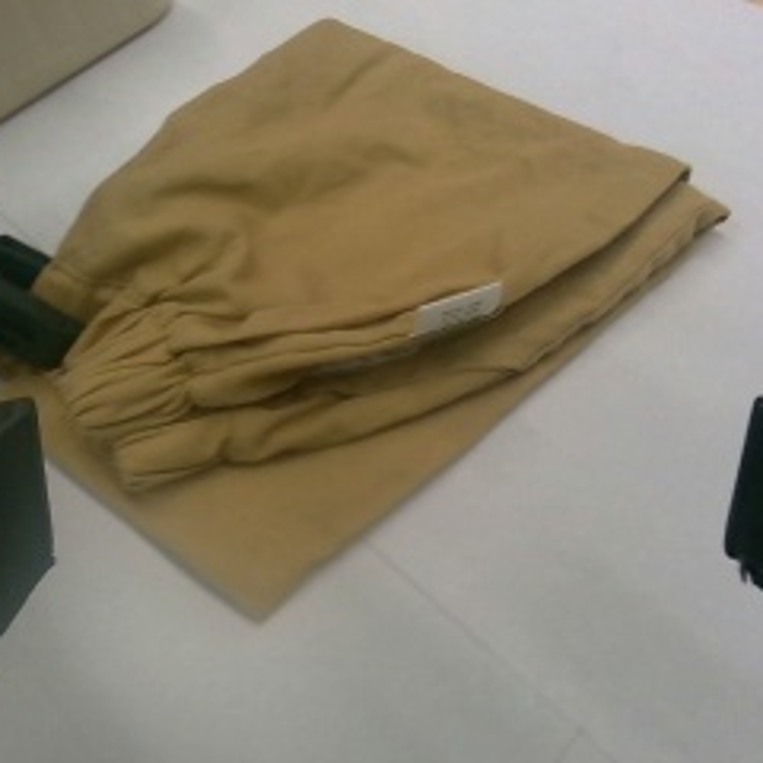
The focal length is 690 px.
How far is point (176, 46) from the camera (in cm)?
36.1
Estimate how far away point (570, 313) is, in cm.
21.8
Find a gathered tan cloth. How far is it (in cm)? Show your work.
Pixel: (367, 240)
Opposite edges: (93, 484), (520, 102)
Apparent size = √((520 - 93)² + (484 - 102)²) = 573 px
Physical size ≈ 21.6 cm
Distance = focal length × physical size / apparent size = 690 × 21.6 / 573 = 26.0 cm
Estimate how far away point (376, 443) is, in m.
0.21
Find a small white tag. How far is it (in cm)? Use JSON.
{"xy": [472, 306], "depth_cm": 19.8}
